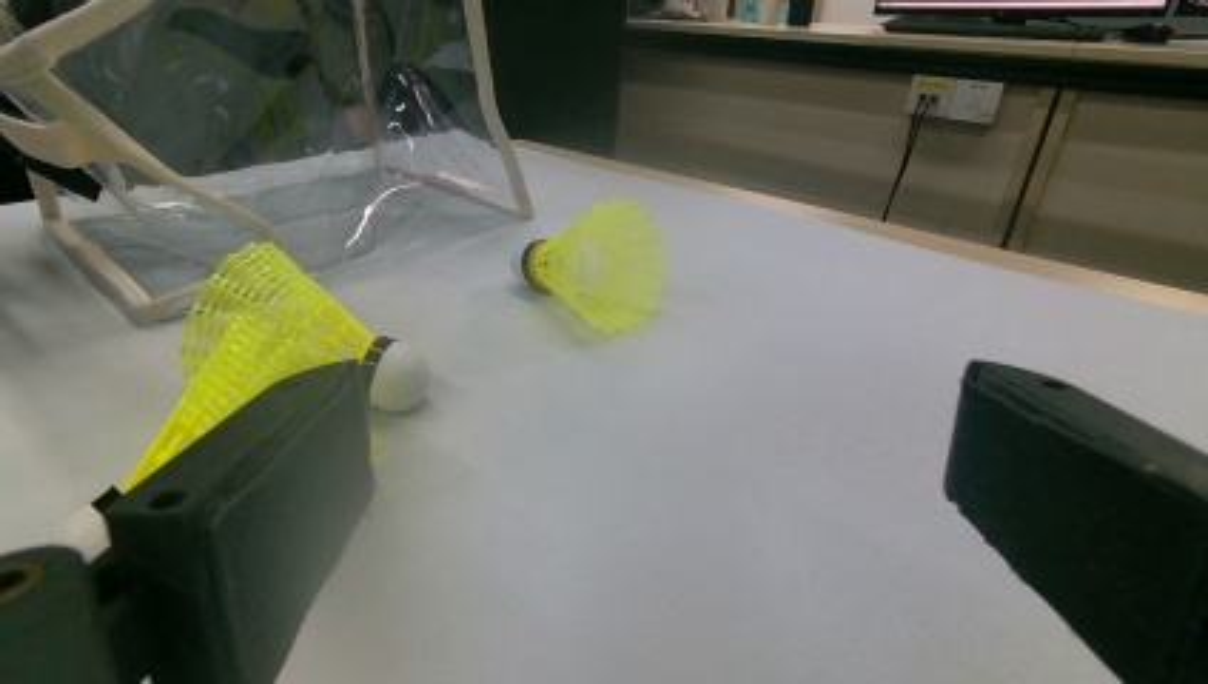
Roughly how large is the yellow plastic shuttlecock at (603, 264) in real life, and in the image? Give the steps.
True size ≈ 6.1 cm
Endpoints: (565, 303), (652, 216)
Size in the image = √((652 - 565)² + (303 - 216)²) = 123 px
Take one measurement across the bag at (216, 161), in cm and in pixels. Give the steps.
True size ≈ 24.1 cm
Endpoints: (44, 161), (514, 161)
Size in the image = 514 - 44 = 470 px
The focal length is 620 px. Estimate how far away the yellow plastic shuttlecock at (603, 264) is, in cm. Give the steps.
Depth = focal length · true size / size in the image = 620 · 6.1 / 123 = 30.7 cm
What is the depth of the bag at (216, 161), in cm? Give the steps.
Depth = focal length · true size / size in the image = 620 · 24.1 / 470 = 31.8 cm
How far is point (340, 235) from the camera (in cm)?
39.3
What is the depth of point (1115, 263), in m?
1.21
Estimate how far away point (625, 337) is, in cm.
29.9
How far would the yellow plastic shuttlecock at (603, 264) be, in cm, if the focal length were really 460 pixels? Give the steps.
Depth = focal length · true size / size in the image = 460 · 6.1 / 123 = 22.8 cm
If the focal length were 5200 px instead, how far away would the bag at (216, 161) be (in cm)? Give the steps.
Depth = focal length · true size / size in the image = 5200 · 24.1 / 470 = 266.6 cm
